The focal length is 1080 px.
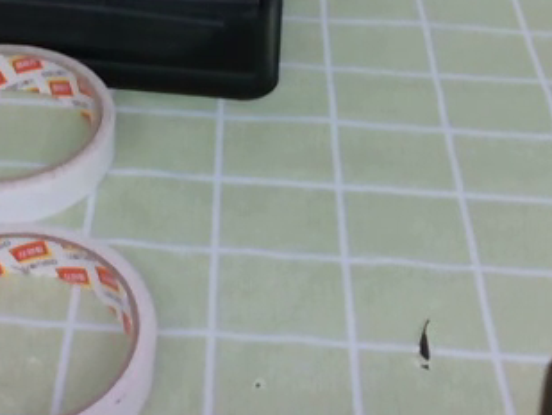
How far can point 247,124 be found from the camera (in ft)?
1.476

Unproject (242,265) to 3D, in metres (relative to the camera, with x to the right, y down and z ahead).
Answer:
(-0.012, 0.021, 0.398)

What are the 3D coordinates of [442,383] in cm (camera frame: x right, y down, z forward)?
(5.6, 5.9, 37.6)

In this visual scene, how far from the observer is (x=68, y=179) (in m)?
0.402

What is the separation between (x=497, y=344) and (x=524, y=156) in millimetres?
100

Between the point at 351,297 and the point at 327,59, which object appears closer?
the point at 351,297

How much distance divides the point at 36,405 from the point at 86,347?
0.088ft

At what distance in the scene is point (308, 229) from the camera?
1.360 ft

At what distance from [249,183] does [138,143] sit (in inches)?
1.90

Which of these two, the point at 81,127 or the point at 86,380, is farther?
the point at 81,127

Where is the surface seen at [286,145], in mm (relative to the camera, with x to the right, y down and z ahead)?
(4, -25, 444)

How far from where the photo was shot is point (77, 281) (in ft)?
1.252

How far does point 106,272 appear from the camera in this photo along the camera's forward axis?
0.374m

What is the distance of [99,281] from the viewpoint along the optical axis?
0.378 metres

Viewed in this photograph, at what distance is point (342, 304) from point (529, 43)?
0.188 meters

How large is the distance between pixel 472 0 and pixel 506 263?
0.546ft

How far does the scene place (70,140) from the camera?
429 mm

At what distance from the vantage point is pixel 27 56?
0.447 meters

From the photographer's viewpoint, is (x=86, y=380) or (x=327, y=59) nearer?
(x=86, y=380)

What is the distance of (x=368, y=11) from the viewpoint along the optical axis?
1.689ft

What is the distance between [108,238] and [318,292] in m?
0.080
